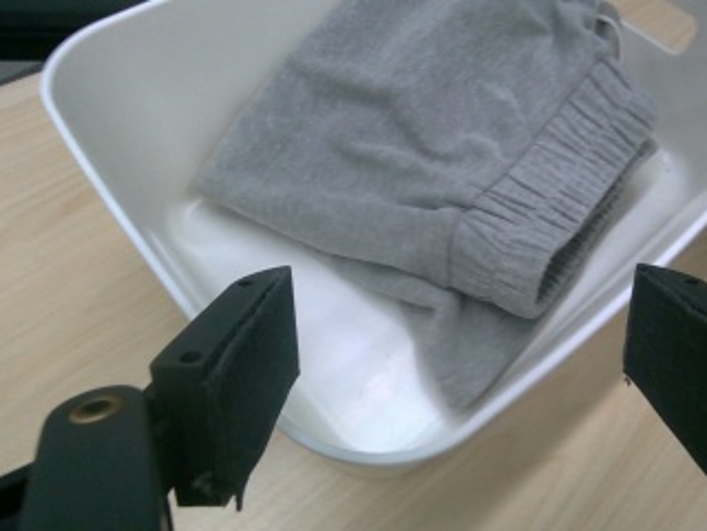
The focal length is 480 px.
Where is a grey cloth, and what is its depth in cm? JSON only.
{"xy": [436, 144], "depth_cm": 23.1}
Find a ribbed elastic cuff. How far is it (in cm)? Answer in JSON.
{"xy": [513, 262], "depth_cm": 18.9}
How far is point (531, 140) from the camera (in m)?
0.22
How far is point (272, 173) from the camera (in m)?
0.23
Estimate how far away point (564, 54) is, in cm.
23.2
